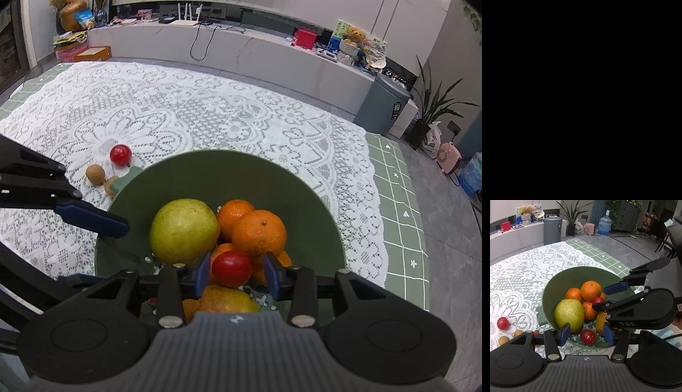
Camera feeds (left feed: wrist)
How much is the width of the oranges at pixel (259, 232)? Just about 0.047 m.
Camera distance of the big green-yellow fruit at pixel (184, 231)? Around 0.186 m.
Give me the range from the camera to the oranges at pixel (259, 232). Looks like 0.179 m.
